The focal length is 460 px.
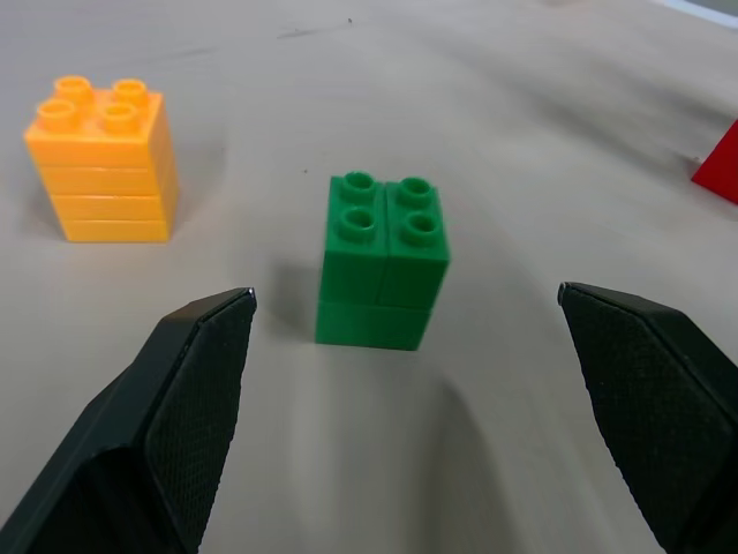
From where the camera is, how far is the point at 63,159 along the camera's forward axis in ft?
0.445

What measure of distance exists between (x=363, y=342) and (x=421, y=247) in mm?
36

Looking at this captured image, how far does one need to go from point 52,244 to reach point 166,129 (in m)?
0.056

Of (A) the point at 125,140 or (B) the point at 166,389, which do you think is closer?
(B) the point at 166,389

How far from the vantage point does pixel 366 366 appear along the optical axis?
13.7 cm

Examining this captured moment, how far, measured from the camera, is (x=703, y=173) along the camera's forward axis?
23.3 cm

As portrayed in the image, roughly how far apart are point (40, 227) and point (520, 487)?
17.6cm

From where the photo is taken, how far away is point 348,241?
11.7cm

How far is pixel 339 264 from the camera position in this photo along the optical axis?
117 millimetres

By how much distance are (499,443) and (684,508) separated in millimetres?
63

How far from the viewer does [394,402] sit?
0.130 metres

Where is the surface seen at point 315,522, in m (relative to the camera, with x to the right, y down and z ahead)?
(-0.012, 0.056, 0.103)

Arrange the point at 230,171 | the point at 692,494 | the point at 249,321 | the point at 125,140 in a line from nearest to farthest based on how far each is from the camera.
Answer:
the point at 692,494, the point at 249,321, the point at 125,140, the point at 230,171

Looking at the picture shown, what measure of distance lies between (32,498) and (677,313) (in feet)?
0.310

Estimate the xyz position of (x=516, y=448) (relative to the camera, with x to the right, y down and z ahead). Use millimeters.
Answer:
(40, 46, 123)

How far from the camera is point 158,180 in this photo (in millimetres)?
147

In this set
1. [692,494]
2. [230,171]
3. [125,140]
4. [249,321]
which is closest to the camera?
[692,494]

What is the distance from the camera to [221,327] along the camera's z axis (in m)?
0.080

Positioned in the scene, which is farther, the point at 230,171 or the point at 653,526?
the point at 230,171

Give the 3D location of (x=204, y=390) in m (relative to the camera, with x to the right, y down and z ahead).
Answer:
(-0.026, 0.018, 0.071)

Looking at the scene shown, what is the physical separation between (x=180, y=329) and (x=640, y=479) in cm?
7.7

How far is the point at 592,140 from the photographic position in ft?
0.863

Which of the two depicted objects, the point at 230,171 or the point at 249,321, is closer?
the point at 249,321
